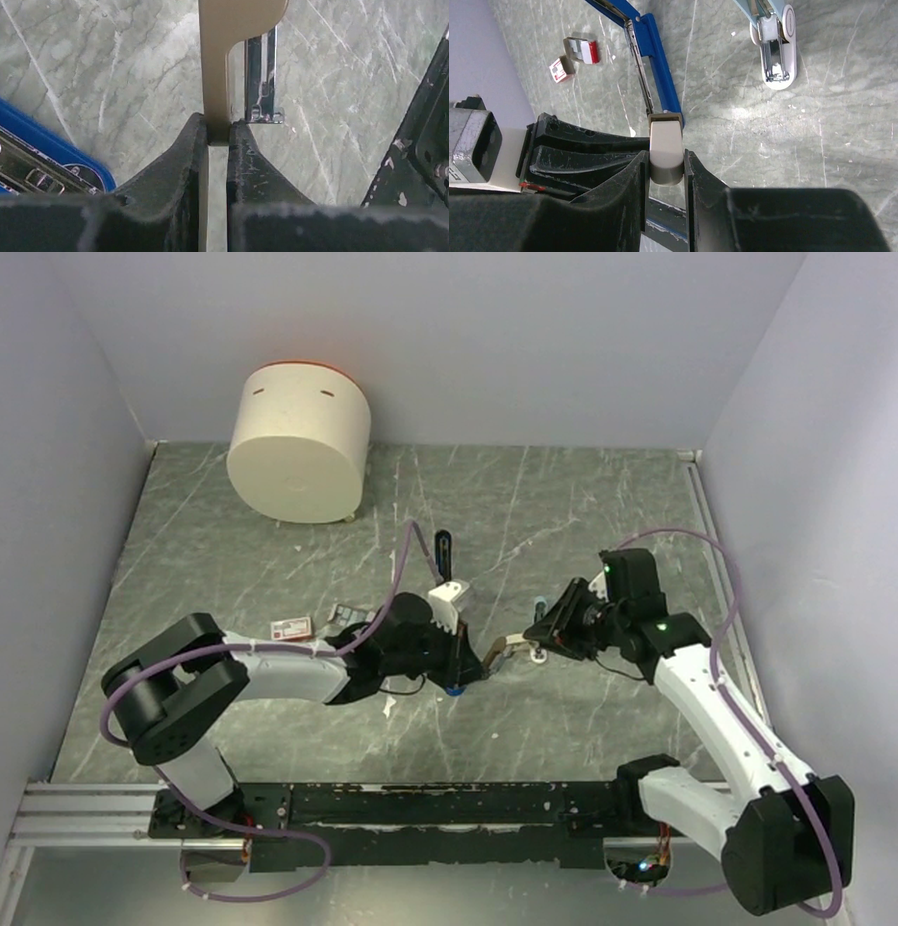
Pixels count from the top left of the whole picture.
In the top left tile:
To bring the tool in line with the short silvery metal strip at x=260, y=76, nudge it right.
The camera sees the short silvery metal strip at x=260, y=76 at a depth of 13.5 centimeters.
